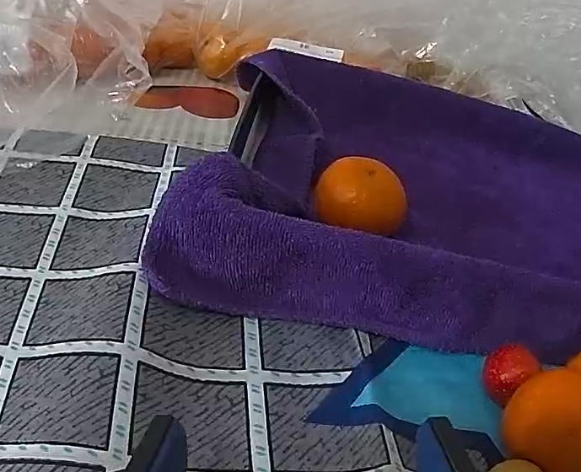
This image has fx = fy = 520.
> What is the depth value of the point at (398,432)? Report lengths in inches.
I'd estimate 6.1 in.
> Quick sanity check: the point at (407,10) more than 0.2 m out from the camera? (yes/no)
Yes
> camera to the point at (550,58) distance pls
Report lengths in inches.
About 15.9 in from the camera.
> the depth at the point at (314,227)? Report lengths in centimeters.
The depth is 17.7 cm.
